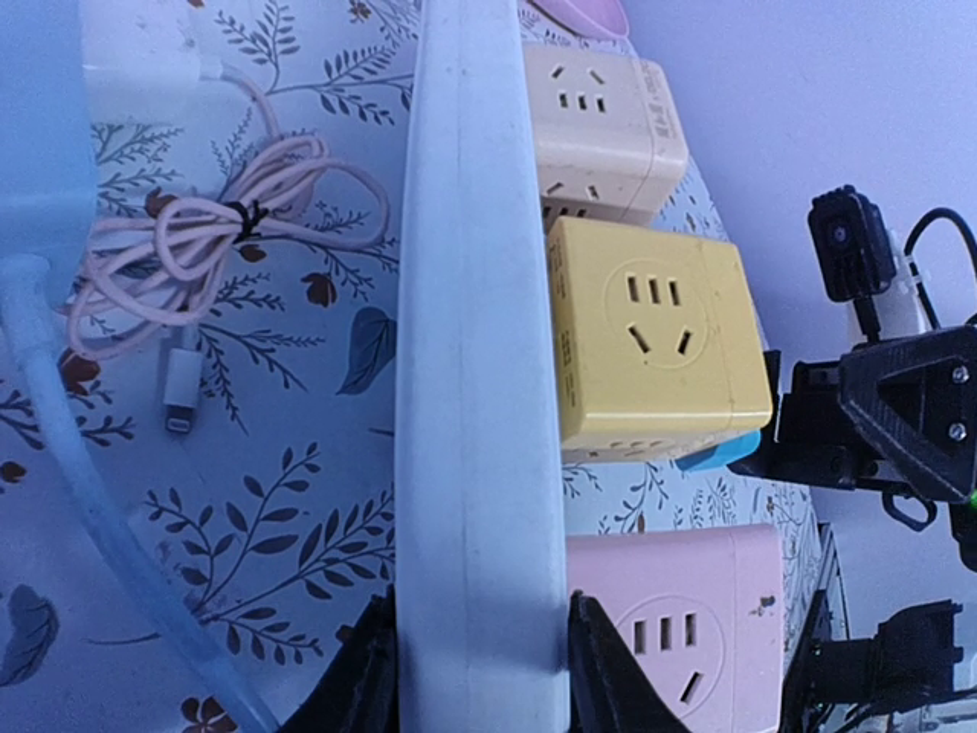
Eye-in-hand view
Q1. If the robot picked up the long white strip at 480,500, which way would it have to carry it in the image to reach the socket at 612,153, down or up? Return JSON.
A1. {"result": "up"}

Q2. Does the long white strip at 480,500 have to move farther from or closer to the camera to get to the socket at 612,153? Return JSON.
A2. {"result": "farther"}

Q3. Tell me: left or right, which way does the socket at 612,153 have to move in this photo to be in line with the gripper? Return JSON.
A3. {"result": "left"}

